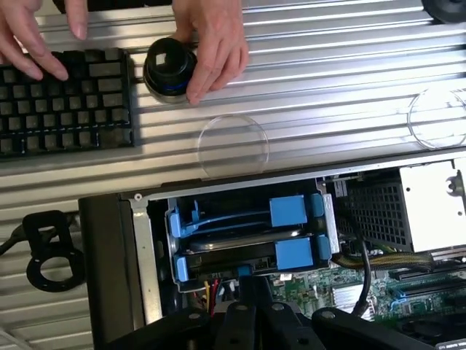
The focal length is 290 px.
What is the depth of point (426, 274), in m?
0.347
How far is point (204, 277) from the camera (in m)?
0.197
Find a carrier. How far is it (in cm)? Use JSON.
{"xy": [294, 256], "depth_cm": 20.8}
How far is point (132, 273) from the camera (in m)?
0.188
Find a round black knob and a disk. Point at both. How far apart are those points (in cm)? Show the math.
Round black knob: pixel (170, 69), depth: about 33.1 cm
Disk: pixel (233, 246), depth: about 21.3 cm
Difference in the image plane: about 19.1 cm
Depth difference = 33.1 - 21.3 = 11.8 cm
Straight-line distance = sqrt(difference in the image plane^2 + depth difference^2) = sqrt(19.1^2 + 11.8^2) = 22.5 cm
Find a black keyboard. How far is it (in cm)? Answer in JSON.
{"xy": [65, 95], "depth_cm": 33.7}
